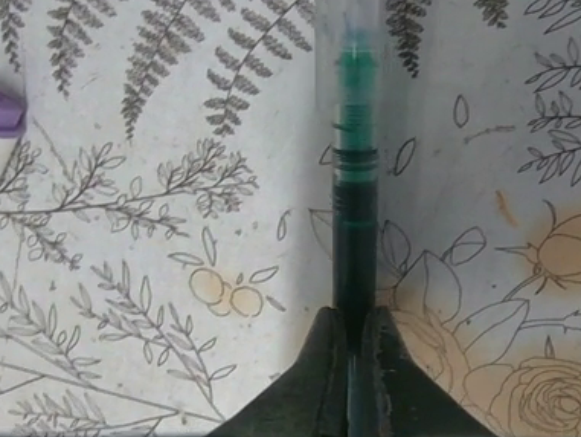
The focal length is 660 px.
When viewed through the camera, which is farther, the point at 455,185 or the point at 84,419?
the point at 84,419

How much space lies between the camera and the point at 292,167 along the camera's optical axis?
0.489 feet

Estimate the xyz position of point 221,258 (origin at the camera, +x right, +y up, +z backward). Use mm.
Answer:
(-16, -10, -161)

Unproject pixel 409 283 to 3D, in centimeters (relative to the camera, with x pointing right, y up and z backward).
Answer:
(2.8, -1.5, -15.0)

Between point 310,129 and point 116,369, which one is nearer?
point 310,129

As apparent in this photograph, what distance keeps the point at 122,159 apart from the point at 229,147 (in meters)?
0.027

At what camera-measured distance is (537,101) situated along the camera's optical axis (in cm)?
13.0

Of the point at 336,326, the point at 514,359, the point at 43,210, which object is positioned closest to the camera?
the point at 336,326

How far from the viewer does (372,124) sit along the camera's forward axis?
0.138 meters

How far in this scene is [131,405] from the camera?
0.184 m

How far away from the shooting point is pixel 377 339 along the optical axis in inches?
4.61

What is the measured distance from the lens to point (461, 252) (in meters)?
0.144

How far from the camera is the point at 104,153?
0.529 feet

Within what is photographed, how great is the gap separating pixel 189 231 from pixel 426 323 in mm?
60

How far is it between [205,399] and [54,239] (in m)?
0.056

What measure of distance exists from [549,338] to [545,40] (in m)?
0.065

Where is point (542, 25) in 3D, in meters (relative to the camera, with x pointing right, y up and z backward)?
(0.049, 0.038, -0.125)

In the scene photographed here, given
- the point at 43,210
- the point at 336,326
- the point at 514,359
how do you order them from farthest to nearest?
the point at 43,210
the point at 514,359
the point at 336,326

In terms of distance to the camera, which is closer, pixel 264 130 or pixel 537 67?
pixel 537 67

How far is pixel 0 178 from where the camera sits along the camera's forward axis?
0.171 meters

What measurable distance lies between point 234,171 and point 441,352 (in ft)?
0.210

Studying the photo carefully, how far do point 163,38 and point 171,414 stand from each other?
9.8 cm

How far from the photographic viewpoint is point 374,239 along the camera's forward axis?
0.143 meters
